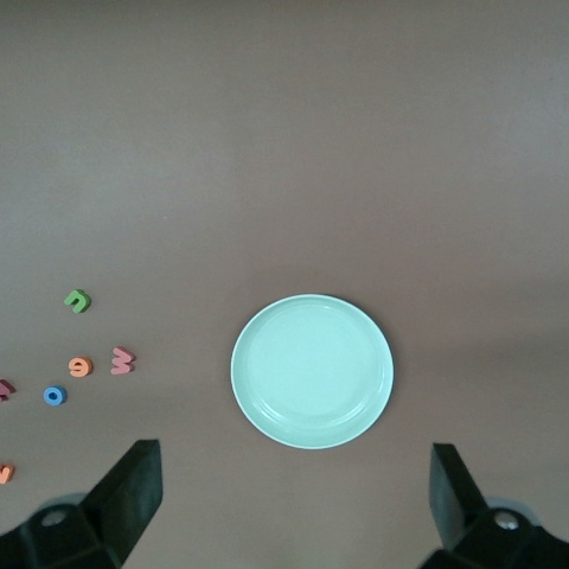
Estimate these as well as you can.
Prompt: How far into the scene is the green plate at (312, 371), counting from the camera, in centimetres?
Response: Roughly 57.6 centimetres.

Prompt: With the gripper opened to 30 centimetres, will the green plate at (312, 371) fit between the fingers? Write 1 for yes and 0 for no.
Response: 1

